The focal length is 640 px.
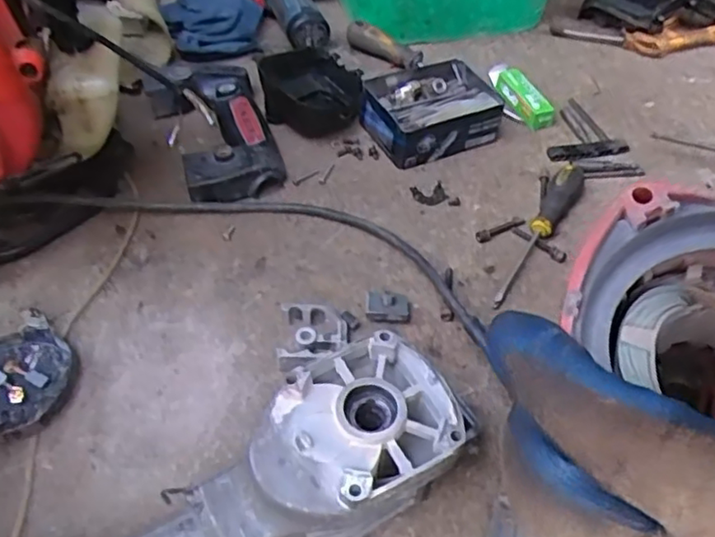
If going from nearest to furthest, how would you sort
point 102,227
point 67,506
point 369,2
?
point 67,506 < point 102,227 < point 369,2

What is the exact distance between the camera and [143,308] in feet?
1.754

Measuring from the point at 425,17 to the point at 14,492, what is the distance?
2.212 ft

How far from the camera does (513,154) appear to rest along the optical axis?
27.33 inches

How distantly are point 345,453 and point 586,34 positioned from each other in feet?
2.334

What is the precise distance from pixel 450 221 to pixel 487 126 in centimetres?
12.8

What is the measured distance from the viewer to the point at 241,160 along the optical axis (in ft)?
1.991

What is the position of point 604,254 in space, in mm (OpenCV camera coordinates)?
(75, -4, 195)

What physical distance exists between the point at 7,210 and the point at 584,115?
1.995 feet

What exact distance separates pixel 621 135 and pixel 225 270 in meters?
0.460

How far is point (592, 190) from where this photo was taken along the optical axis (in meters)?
0.650

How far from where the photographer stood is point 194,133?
0.678 metres

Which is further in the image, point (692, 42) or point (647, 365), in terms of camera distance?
point (692, 42)

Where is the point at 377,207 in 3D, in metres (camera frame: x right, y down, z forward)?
(0.020, -0.060, 0.623)

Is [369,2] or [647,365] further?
[369,2]

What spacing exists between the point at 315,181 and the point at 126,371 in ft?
0.861

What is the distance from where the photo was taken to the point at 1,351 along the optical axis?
491mm

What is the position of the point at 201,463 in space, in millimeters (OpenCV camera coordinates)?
(-110, 137, 451)

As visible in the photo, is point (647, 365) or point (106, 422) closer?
point (647, 365)

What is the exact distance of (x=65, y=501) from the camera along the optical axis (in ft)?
1.394

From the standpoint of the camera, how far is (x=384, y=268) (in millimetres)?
575

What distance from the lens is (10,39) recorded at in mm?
417

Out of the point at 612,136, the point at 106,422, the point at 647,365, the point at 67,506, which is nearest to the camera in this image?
the point at 647,365
